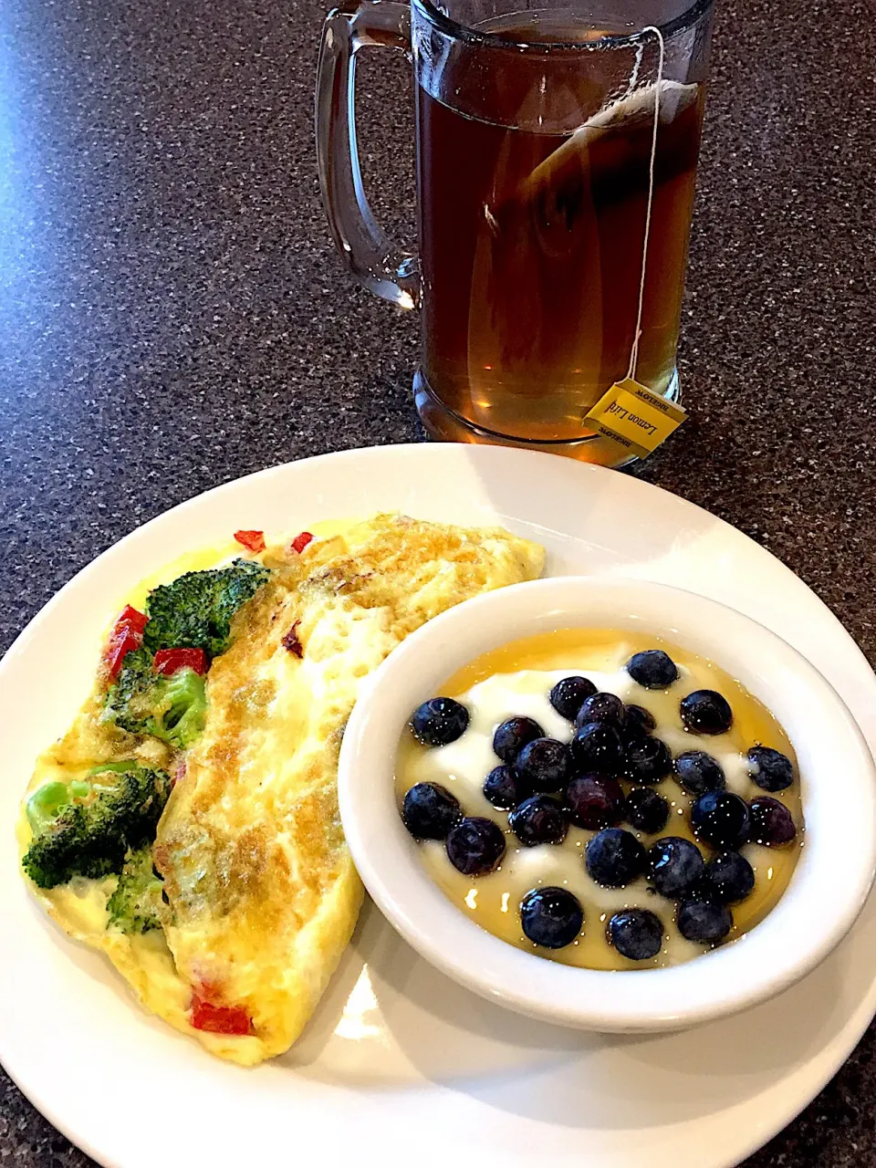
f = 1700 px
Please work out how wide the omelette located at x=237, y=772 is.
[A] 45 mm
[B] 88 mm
B
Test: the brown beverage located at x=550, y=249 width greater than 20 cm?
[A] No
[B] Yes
A
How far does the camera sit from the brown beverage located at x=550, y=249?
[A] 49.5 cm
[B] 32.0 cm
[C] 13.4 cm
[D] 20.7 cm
A
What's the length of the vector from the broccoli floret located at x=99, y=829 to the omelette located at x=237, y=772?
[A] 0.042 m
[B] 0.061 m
A
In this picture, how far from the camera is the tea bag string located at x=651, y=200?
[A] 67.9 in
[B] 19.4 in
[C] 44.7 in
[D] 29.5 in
B
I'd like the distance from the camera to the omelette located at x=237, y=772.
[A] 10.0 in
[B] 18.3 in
B
